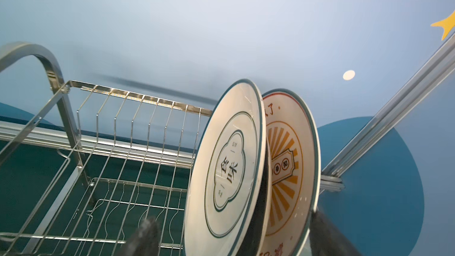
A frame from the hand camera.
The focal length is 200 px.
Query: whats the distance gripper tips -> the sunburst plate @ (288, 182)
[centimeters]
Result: 13.1 cm
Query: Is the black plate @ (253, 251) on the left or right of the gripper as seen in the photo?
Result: Right
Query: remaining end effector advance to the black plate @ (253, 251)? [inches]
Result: 1.5 in
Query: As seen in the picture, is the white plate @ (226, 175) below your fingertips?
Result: No
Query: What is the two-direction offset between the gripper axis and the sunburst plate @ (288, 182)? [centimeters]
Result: 6.1 cm right and 6.5 cm down
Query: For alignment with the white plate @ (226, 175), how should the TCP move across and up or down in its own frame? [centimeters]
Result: 0.3 cm left and 9.0 cm down
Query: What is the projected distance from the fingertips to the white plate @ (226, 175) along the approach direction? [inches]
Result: 5.2 in
